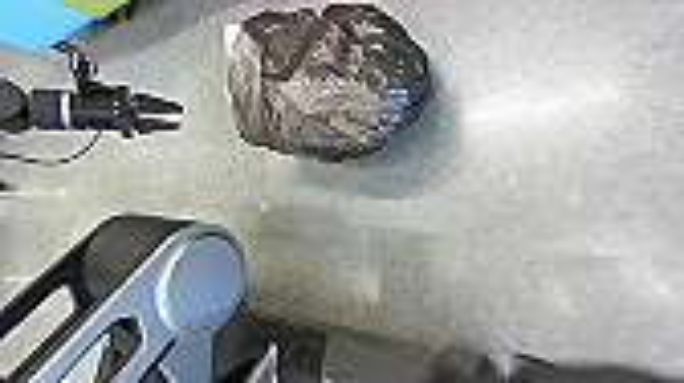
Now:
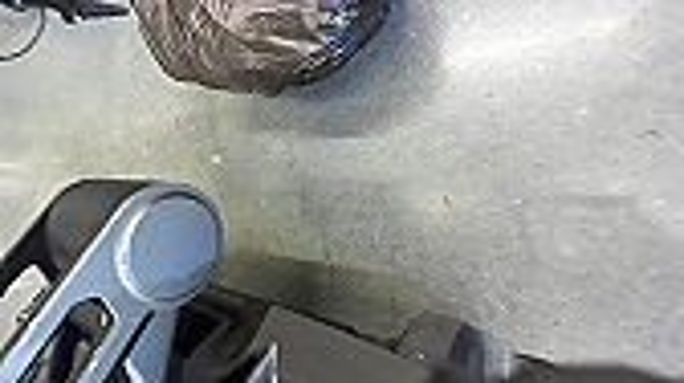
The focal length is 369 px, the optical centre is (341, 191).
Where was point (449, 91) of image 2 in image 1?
[472, 171]
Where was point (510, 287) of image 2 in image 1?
[520, 328]
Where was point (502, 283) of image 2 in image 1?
[513, 324]
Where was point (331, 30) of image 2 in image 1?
[389, 124]
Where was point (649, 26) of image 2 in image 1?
[620, 140]
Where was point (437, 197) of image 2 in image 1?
[460, 252]
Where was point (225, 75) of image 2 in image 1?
[296, 145]
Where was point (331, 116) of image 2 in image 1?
[372, 180]
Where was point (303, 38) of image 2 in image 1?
[367, 128]
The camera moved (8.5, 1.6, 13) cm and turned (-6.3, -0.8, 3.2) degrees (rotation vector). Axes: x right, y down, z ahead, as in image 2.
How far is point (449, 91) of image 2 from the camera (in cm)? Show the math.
Match in image 1: (472, 171)
Lens distortion: small
With the camera's turn undone = (472, 171) rotated by (6.3, 0.8, -3.2) degrees = (477, 122)
Parallax in y = 122 − 91 = 31 px
Pixels from centre = 122 − 191 = -69 px
Depth = (focal length × move down − pixels from centre × move ahead) ÷ parallax = (369 × 1.6 − (-69) × 13) ÷ 31 = (590.4 − (-897)) ÷ 31 = 1487.4 ÷ 31 = 48.0 cm
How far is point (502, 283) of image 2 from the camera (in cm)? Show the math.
Match in image 1: (513, 324)
Lens distortion: small
With the camera's turn undone = (513, 324) rotated by (6.3, 0.8, -3.2) degrees = (520, 271)
Parallax in x = 520 − 502 = 18 px
Pixels from centre = 520 − 341 = 179 px
Depth = (focal length × move right − pixels from centre × move ahead) ÷ parallax = (369 × 8.5 − 179 × 13) ÷ 18 = (3136.5 − 2327) ÷ 18 = 809.5 ÷ 18 = 45.0 cm
